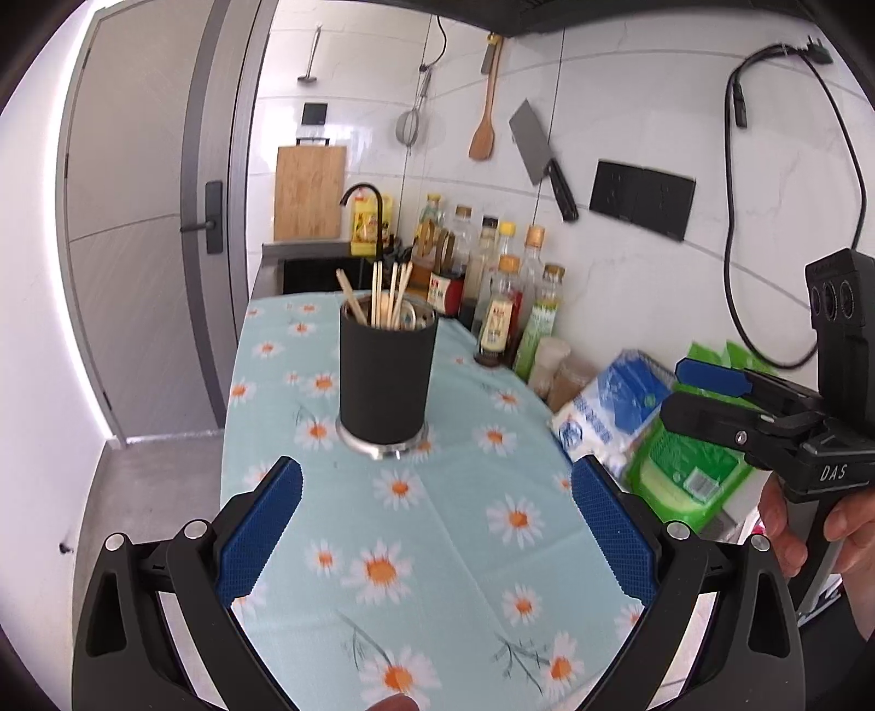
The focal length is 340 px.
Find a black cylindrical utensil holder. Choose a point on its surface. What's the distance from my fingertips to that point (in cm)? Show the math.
Where the fingertips would meet: pixel (438, 453), depth ≈ 13.1 cm
Black cylindrical utensil holder: pixel (384, 366), depth ≈ 33.4 cm
Forward = object depth − fingertip depth = 33.4 − 13.1 = 20.3 cm
Right of the fingertips ≈ -5.5 cm
Down from the fingertips ≈ -3.4 cm
Straight-line distance = √(forward² + right² + down²) = √(20.3² + (-5.5)² + (-3.4)²) = 21.3 cm
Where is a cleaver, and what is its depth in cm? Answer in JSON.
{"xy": [533, 144], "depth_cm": 52.5}
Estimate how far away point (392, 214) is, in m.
1.225
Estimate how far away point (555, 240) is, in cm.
54.5
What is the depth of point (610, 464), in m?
0.405
